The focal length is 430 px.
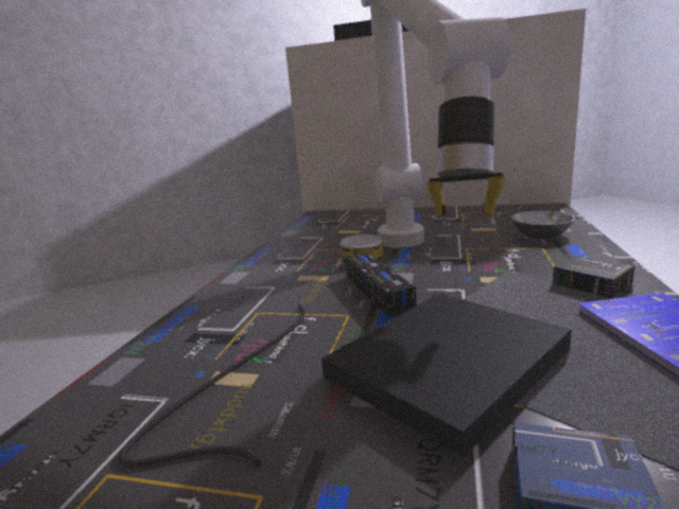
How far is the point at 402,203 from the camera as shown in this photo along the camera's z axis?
0.887 meters

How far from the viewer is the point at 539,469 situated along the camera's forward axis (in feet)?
0.990

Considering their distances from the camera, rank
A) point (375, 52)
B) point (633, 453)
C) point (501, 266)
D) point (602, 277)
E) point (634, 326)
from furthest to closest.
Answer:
point (375, 52)
point (501, 266)
point (602, 277)
point (634, 326)
point (633, 453)

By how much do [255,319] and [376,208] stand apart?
2.437 feet

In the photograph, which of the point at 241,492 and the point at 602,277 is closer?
the point at 241,492

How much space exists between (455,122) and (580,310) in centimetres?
29.5

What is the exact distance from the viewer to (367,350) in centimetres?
47.1

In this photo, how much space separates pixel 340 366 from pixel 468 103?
1.155ft

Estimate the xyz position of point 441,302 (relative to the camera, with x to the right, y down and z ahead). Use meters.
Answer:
(0.135, 0.064, 0.571)

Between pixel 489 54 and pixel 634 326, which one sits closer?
pixel 634 326

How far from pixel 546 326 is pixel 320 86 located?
37.96 inches

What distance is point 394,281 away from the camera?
0.628m

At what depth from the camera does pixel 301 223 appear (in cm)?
119.6

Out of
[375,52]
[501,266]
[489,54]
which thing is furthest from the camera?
[375,52]

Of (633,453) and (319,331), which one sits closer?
(633,453)

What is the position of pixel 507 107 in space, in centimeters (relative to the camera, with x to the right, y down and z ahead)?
(43.9, -38.3, 113.2)

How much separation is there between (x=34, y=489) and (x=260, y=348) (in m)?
0.249

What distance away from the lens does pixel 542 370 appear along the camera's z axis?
438mm

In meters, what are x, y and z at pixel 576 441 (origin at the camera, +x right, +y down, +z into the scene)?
(0.177, 0.139, 0.323)

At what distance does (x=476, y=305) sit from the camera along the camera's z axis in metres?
0.554

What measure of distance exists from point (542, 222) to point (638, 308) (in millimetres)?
429

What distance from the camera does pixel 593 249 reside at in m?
0.799

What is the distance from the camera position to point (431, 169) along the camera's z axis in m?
1.225
